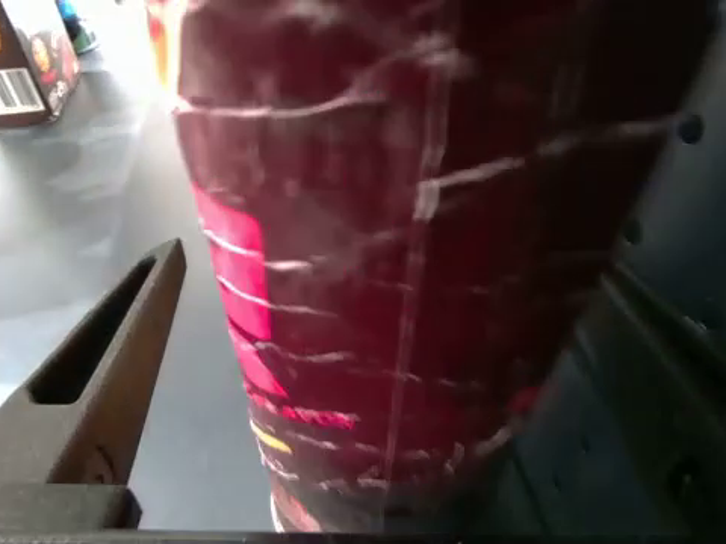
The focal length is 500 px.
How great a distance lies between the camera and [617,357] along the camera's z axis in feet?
0.32

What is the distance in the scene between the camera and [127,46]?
17.69 inches

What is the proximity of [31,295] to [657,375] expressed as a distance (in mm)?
254

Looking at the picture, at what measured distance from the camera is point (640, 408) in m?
0.09

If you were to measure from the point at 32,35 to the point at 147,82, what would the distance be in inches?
3.30

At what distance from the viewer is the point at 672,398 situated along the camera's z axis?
0.08 metres

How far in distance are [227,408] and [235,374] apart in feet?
0.05

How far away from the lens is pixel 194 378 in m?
0.20

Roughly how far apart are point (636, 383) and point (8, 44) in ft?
1.27

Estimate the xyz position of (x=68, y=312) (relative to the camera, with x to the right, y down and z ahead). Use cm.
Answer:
(-13.7, 1.9, 22.4)

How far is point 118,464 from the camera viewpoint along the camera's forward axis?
3.31 inches

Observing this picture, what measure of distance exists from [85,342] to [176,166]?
0.24m

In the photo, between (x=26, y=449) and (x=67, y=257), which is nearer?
(x=26, y=449)

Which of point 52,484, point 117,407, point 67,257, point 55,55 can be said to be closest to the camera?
point 52,484

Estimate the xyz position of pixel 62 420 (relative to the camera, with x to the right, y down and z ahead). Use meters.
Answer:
(-0.044, 0.022, 0.071)

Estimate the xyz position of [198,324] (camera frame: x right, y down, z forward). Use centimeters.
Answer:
(-7.5, 2.4, 22.4)

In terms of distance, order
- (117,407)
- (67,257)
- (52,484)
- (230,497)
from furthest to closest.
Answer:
(67,257) > (230,497) > (117,407) > (52,484)

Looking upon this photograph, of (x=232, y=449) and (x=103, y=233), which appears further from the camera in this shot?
(x=103, y=233)

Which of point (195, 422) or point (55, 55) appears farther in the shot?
point (55, 55)

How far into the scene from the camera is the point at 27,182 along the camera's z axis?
0.965 ft

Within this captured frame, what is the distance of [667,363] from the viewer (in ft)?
0.28

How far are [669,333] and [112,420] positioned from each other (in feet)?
0.32

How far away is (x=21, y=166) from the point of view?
1.004ft
